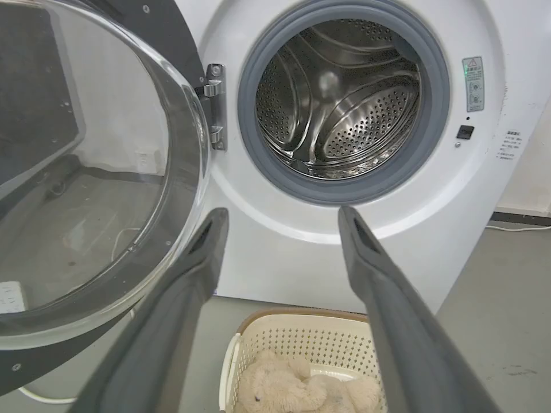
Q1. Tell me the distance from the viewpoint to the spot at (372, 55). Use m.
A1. 0.690 m

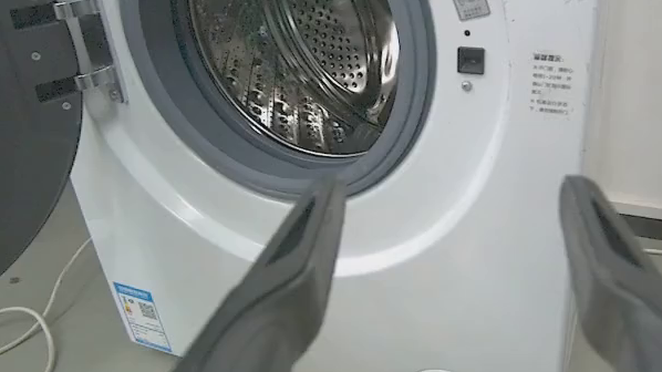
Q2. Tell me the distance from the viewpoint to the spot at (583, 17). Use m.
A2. 0.343 m

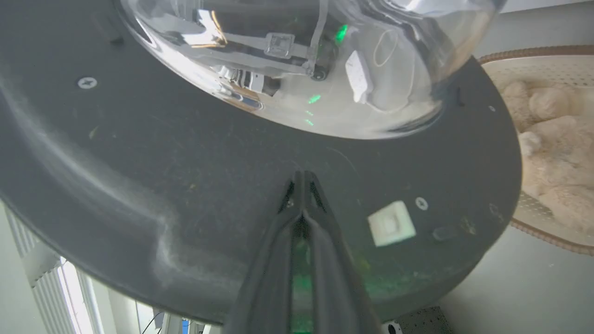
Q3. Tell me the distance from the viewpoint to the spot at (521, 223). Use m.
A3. 0.312 m

